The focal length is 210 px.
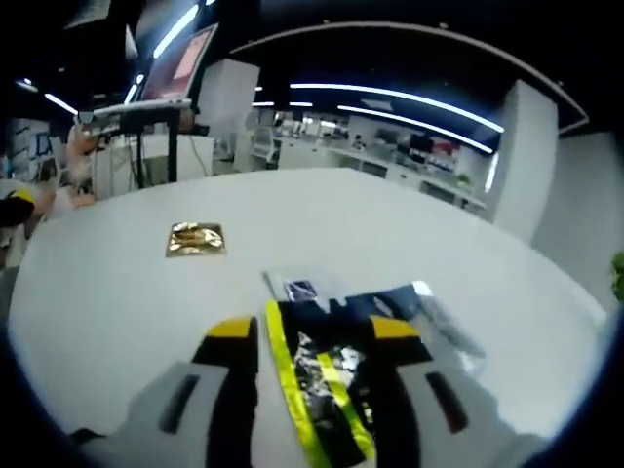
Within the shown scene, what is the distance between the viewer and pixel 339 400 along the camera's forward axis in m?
0.077

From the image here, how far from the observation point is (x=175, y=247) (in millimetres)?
184

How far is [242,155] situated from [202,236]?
11.568ft

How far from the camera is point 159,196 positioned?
293 millimetres

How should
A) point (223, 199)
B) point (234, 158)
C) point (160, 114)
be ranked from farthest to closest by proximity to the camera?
1. point (234, 158)
2. point (160, 114)
3. point (223, 199)

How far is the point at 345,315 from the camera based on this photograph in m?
0.142

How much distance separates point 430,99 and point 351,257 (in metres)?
4.781

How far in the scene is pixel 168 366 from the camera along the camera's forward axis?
0.080m

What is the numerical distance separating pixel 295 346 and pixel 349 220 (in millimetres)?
251

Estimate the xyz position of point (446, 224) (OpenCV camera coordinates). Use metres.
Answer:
(0.348, -0.016, 0.445)

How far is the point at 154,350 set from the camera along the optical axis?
8.5 cm

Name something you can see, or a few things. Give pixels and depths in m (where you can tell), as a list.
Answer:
- clear wrapper (440, 320)
- white table (117, 292)
- small printed sachet (300, 288): 0.173 m
- gold foil sachet (195, 238): 0.207 m
- monitor stand (162, 107): 0.310 m

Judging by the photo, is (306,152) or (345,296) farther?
(306,152)

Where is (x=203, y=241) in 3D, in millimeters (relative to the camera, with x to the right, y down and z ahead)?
(-120, 12, 205)

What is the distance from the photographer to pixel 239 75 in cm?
336.8

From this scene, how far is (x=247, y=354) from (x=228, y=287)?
0.091 m

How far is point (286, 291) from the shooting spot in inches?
6.59

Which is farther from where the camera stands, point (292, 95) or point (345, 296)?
point (292, 95)
